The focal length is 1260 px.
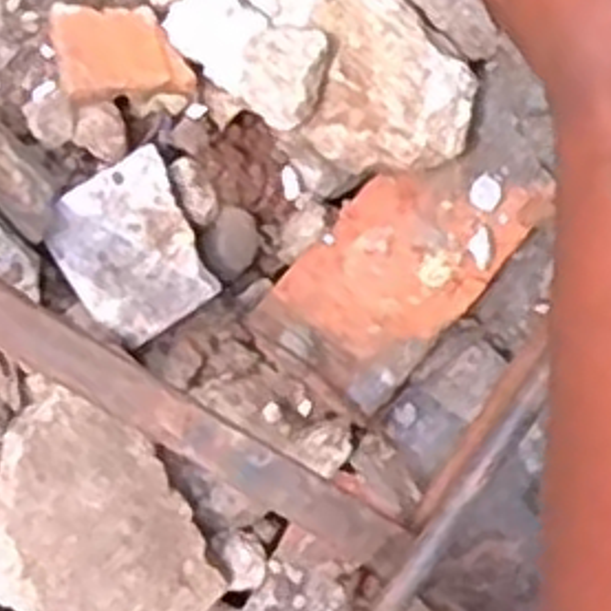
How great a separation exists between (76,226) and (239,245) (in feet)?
0.26

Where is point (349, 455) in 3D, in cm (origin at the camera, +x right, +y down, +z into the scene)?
(2.1, 6.7, 58.7)

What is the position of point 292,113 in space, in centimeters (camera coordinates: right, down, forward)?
(-0.6, -8.7, 56.8)

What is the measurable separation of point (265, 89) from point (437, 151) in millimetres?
83

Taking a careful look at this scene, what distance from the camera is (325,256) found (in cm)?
61.2

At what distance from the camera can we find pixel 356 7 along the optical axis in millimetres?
572

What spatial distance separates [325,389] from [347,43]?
6.45 inches

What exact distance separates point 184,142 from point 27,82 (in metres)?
0.07

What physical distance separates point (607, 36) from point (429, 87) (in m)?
0.25

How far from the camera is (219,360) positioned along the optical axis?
1.991ft

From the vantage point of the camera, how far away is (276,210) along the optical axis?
2.009 feet

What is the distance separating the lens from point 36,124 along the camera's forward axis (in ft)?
1.88

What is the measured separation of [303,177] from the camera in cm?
61.8

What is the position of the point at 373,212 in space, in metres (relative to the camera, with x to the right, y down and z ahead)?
(0.033, -0.045, 0.614)

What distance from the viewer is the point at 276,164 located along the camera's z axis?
0.62m

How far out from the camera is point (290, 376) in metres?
0.62

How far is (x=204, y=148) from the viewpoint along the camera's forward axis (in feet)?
1.96
